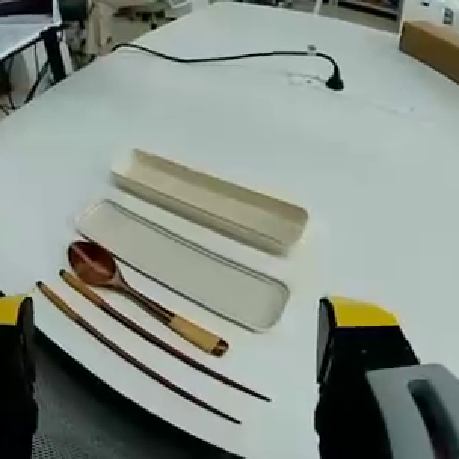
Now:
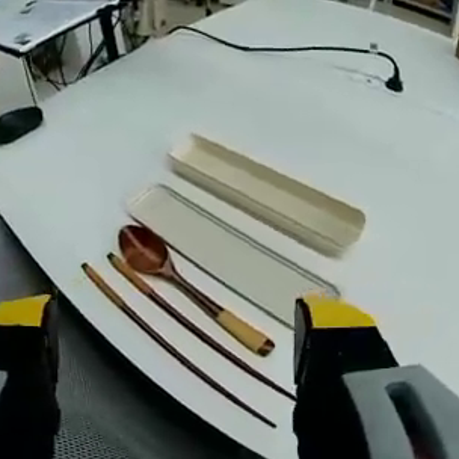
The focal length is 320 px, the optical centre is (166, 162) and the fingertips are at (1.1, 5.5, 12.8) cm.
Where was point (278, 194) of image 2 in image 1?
[220, 199]
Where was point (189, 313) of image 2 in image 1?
[141, 320]
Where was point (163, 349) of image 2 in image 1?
[120, 357]
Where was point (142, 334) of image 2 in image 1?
[98, 344]
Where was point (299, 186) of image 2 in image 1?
[241, 190]
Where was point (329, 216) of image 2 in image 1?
[273, 217]
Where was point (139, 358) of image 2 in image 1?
[97, 367]
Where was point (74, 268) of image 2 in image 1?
[30, 286]
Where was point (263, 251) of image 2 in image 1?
[210, 256]
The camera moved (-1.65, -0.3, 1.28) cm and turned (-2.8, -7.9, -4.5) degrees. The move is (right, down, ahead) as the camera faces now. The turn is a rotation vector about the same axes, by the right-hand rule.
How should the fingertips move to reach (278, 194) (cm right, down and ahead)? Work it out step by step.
In image 1: (220, 199)
Lens distortion: too large to triangulate
Depth ~ 34.2 cm
Right of the camera ~ 12.5 cm
Down from the camera ~ 3.5 cm
From the fingertips = (right, down, depth) - fingertips = (12.5, 3.5, 34.2) - (1.1, 5.5, 12.8) = (11.4, -2.0, 21.4) cm
Is that point where the fingertips would close? no
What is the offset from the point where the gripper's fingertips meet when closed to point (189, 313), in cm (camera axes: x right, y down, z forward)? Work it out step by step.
In image 1: (141, 320)
Lens distortion: too large to triangulate
Depth ~ 26.3 cm
Right of the camera ~ 2.0 cm
Down from the camera ~ 13.5 cm
From the fingertips = (right, down, depth) - fingertips = (2.0, 13.5, 26.3) - (1.1, 5.5, 12.8) = (0.9, 8.0, 13.5) cm
Is that point where the fingertips would close? no
